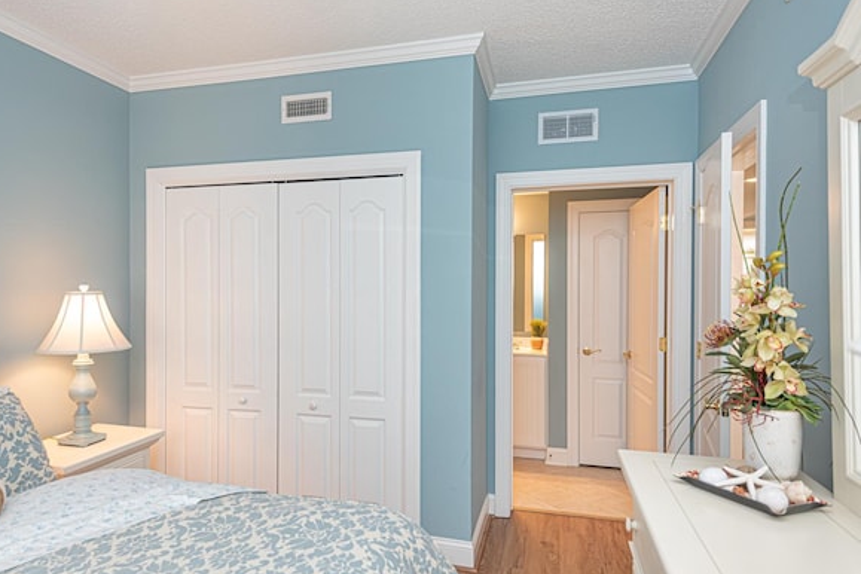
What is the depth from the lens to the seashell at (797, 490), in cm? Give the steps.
Edge pixels: (785, 492), (813, 492)
Actual size parallel to the image plane ~ 6.5 cm
Apparent size = 813 - 785 = 28 px
Focal length ~ 560 px
Depth = focal length * actual size / apparent size = 560 * 6.5 / 28 = 130.0 cm
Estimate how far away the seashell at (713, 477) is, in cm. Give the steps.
Edge pixels: (698, 476), (728, 478)
Actual size parallel to the image plane ~ 7.9 cm
Apparent size = sqrt((728 - 698)**2 + (478 - 476)**2) = 30 px
Depth = focal length * actual size / apparent size = 560 * 7.9 / 30 = 147.5 cm
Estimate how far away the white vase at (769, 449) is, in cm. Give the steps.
Edge pixels: (780, 410), (780, 480)
Actual size parallel to the image plane ~ 17.7 cm
Apparent size = 480 - 410 = 70 px
Depth = focal length * actual size / apparent size = 560 * 17.7 / 70 = 141.6 cm
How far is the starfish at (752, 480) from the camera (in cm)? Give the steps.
Edge pixels: (714, 485), (780, 483)
Actual size parallel to the image plane ~ 16.2 cm
Apparent size = sqrt((780 - 714)**2 + (485 - 483)**2) = 66 px
Depth = focal length * actual size / apparent size = 560 * 16.2 / 66 = 137.5 cm
